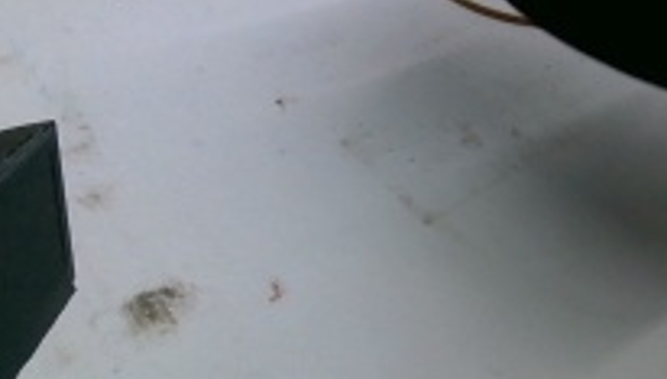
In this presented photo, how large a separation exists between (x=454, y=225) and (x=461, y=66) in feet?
0.483

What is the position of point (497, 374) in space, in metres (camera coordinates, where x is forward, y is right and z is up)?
(0.320, 0.072, -0.080)

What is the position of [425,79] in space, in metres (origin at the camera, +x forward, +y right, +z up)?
(0.465, 0.061, 0.074)

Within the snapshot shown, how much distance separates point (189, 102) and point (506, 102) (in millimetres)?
204

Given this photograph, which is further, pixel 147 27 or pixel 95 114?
pixel 147 27

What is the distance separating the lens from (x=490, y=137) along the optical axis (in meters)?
0.430

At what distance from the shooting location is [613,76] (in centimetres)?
49.3

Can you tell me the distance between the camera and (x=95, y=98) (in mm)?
413

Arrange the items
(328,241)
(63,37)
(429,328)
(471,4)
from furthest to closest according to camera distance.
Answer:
(471,4) → (63,37) → (328,241) → (429,328)

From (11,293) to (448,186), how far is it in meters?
0.334

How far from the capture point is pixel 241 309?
0.326 metres

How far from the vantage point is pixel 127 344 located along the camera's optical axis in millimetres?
308

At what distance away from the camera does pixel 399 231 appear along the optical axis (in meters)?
0.370

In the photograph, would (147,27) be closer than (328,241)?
No

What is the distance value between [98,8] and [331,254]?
0.853 feet

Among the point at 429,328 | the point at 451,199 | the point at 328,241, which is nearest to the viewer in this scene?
the point at 429,328

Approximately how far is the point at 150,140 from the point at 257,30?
12.9 centimetres

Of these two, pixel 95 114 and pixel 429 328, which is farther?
pixel 95 114

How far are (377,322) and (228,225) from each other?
0.090 metres

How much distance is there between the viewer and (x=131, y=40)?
458mm

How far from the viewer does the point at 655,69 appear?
0.865ft

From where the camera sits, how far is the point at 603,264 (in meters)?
0.371

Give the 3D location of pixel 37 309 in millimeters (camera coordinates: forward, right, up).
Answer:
(83, -35, -14)
